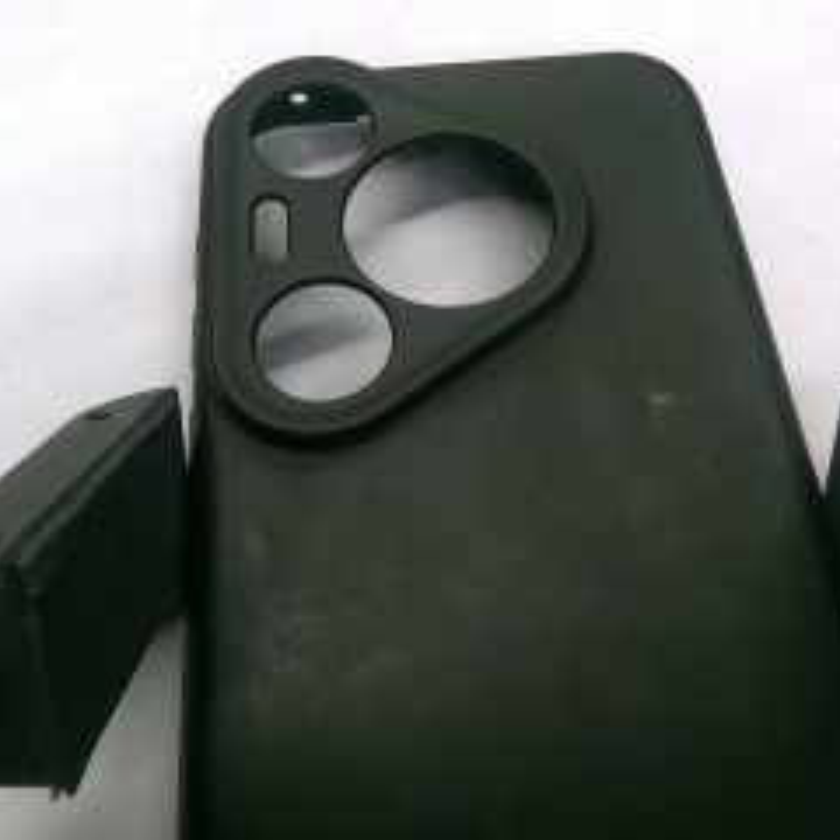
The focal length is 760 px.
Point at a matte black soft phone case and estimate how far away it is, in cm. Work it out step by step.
Pixel: (526, 631)
Edges: (197, 446), (803, 446)
Size in pixels = 803 - 197 = 606 px
Physical size ≈ 7.2 cm
Depth = focal length * physical size / size in pixels = 760 * 7.2 / 606 = 9.0 cm
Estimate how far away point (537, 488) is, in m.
0.089
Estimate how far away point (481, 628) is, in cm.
8.3
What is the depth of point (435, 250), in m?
0.117
